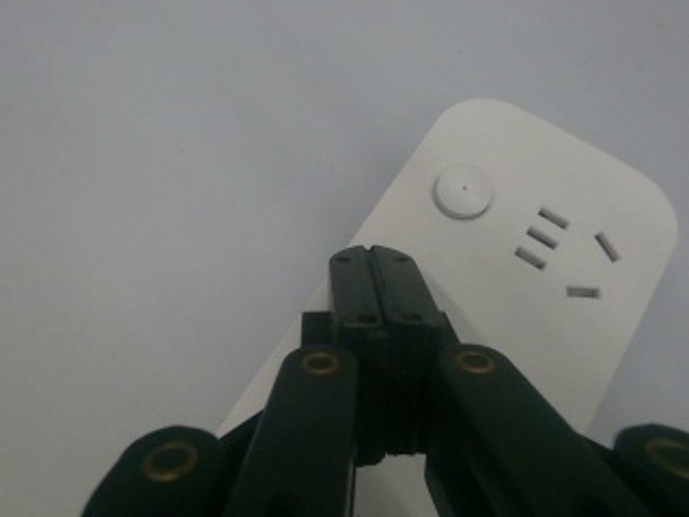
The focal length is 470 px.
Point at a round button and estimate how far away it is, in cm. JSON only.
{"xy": [463, 188], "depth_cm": 11.9}
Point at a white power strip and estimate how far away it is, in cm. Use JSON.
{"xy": [532, 227], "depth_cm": 11.6}
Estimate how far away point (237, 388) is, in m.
0.137
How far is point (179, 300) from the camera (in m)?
0.145
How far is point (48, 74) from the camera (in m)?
0.171
